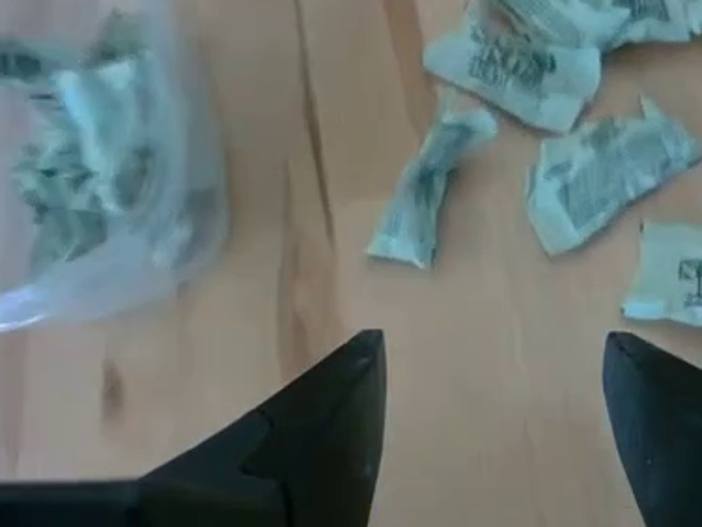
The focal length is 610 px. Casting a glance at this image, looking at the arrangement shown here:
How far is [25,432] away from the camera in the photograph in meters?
0.217

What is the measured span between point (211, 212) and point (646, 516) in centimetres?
16.3

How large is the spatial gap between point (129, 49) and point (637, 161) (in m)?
0.163

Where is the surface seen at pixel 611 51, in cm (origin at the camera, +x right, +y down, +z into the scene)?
(8.3, -6.8, 18.3)

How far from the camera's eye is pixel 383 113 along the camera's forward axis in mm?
206

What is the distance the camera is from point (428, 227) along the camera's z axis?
0.182 meters

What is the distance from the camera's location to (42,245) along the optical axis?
235 millimetres

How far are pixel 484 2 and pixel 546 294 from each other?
0.102 meters

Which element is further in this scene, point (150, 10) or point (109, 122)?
point (150, 10)

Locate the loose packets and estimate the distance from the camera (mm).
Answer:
(605, 172), 167 mm

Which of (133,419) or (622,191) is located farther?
(133,419)

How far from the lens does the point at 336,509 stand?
7.6 cm

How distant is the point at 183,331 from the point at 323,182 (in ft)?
0.220

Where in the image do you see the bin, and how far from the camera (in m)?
(45, 154), 0.198 m

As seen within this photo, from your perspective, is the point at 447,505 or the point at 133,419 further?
the point at 133,419

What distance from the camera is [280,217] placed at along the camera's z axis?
8.20 inches

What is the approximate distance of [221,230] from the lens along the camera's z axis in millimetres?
212

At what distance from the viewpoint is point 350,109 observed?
0.694 ft

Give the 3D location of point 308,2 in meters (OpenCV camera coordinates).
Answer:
(-0.015, -0.098, 0.231)
